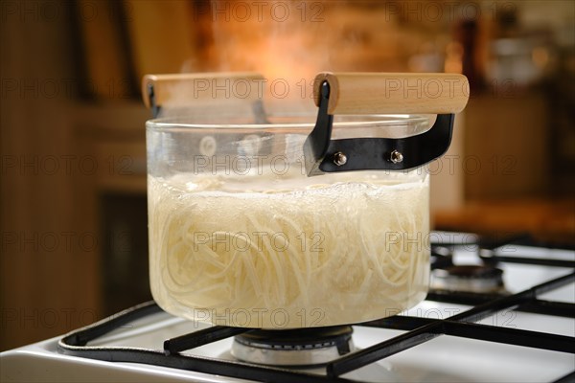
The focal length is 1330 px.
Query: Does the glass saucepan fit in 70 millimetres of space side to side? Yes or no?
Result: No
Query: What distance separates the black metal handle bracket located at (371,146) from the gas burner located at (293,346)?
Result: 135 millimetres
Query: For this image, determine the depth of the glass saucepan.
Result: 791 millimetres
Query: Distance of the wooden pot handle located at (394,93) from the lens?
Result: 776 millimetres
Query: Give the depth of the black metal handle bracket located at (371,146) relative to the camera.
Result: 779 millimetres
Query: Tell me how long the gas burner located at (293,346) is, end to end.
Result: 75 millimetres
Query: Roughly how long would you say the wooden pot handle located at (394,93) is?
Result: 91 millimetres
